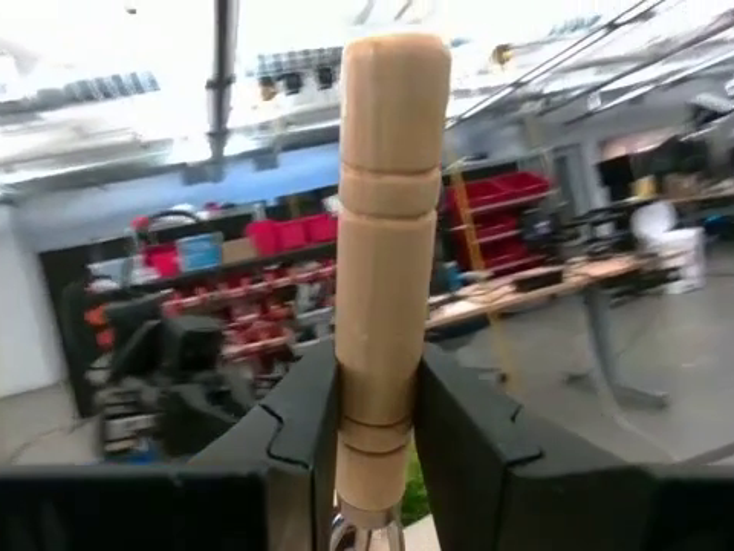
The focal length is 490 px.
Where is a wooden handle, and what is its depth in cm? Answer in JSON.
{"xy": [396, 63], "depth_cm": 7.0}
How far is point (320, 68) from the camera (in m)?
3.99
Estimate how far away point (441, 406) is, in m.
0.08
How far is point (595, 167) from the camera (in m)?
5.26
